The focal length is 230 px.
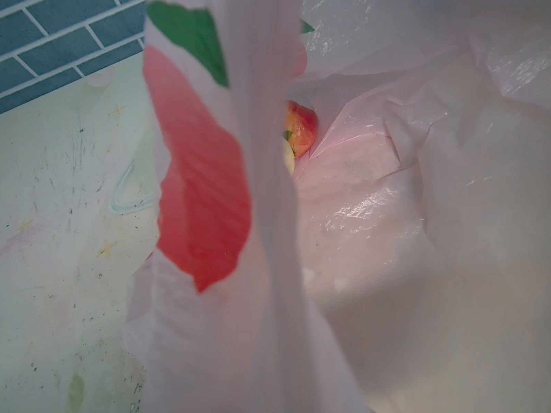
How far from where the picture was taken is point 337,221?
0.238 meters

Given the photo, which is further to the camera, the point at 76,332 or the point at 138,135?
the point at 138,135

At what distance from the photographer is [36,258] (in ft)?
0.893

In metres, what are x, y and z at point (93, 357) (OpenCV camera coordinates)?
(-0.178, 0.138, 0.217)

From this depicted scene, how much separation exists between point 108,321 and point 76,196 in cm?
16.8

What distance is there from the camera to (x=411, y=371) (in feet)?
0.597

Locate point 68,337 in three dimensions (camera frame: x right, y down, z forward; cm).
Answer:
(-21.3, 12.5, 22.9)

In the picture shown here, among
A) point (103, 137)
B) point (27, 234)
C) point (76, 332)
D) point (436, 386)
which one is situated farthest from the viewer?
point (103, 137)

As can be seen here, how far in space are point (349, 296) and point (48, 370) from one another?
0.988ft

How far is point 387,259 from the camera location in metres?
0.219

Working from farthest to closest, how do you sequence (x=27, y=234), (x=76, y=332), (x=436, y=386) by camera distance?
(x=27, y=234), (x=76, y=332), (x=436, y=386)

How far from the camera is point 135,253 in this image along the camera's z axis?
259mm

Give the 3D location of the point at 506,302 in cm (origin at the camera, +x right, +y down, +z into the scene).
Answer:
(19.8, 7.7, 19.4)

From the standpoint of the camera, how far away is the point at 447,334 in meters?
0.190

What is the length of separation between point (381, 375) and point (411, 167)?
185 mm

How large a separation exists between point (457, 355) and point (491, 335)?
0.110 feet

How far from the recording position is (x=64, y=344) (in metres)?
0.226

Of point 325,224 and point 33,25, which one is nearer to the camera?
point 325,224

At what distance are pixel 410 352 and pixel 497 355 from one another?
0.066m

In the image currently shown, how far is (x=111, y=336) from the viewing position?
0.224 m

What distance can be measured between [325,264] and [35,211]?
374 millimetres

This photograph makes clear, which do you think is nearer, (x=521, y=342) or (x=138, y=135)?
(x=521, y=342)

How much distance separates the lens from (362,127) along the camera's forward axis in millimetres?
266
